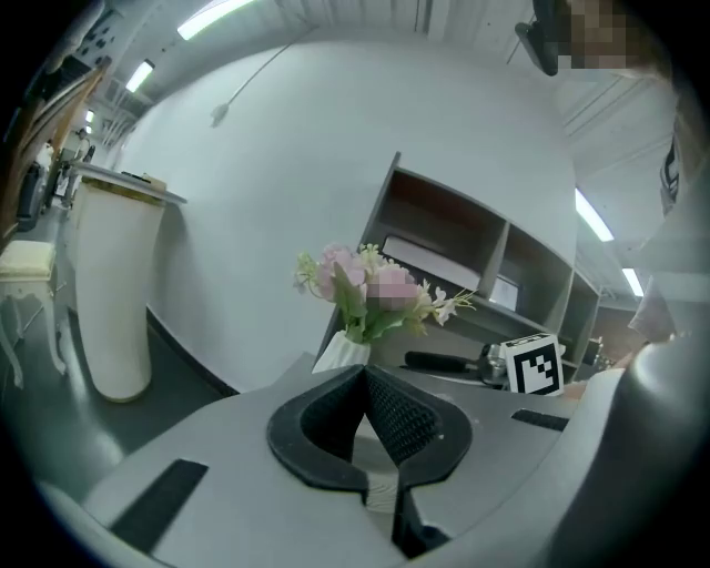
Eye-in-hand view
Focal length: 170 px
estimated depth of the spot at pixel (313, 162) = 497 mm.
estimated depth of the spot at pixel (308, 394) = 65 mm.
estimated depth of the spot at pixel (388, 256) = 322 mm.
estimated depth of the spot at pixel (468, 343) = 451 mm.
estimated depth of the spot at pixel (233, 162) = 529 mm.
